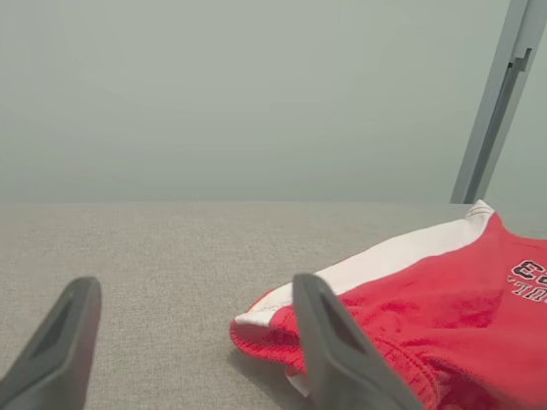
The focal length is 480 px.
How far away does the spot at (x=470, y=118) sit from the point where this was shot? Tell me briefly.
32.7 in.
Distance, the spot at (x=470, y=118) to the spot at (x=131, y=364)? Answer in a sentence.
I'd say 28.7 in.
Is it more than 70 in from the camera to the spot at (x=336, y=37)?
No.
